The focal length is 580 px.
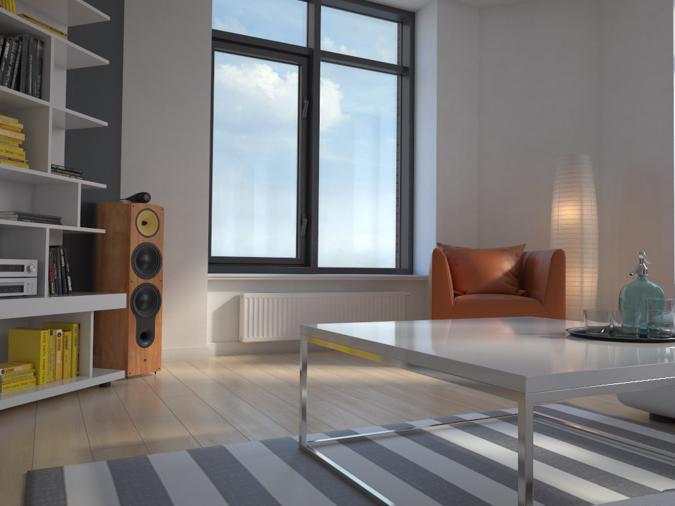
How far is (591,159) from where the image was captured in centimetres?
490

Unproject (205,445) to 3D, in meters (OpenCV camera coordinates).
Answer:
(-0.48, 0.70, 2.12)

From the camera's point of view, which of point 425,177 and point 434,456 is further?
point 425,177

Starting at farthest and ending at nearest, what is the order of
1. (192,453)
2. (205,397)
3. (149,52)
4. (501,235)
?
(501,235)
(149,52)
(205,397)
(192,453)

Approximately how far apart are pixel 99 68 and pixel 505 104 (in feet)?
10.9

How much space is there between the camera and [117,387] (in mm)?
3128

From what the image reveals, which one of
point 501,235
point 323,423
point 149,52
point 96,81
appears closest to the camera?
point 323,423

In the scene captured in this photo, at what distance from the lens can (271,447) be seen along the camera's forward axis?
81.1 inches

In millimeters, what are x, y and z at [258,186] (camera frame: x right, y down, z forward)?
(-643, -541, 4775)

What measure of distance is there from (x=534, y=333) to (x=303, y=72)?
12.0 ft

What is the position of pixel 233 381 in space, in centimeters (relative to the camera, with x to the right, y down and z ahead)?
(-59, 73, 333)

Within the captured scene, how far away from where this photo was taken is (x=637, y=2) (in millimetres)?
4600

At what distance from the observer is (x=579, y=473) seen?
5.99 feet

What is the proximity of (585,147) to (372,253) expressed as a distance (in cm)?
201

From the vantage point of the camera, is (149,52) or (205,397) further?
(149,52)

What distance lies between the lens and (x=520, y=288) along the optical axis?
4.47 meters

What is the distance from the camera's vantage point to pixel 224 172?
15.3 feet

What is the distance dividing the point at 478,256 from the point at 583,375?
10.4 ft

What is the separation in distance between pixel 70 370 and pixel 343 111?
3170 mm

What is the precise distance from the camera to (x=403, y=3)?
5.17 meters

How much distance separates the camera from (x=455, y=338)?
5.58ft

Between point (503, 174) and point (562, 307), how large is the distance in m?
1.66

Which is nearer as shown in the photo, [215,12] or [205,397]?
[205,397]
